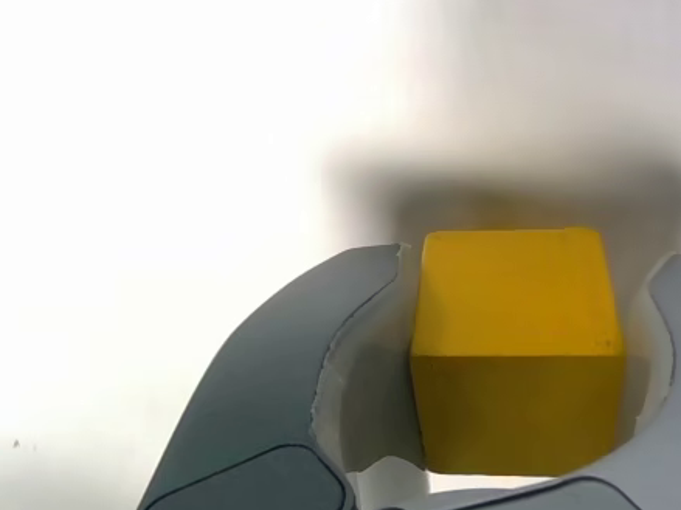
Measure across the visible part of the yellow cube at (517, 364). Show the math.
Actual size: about 5.1 cm
Edge pixels: (513, 230), (521, 473)
Apparent size = sqrt((521 - 513)^2 + (473 - 230)^2) = 243 px
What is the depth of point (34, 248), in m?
0.182
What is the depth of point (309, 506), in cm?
6.8
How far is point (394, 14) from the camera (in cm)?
12.6
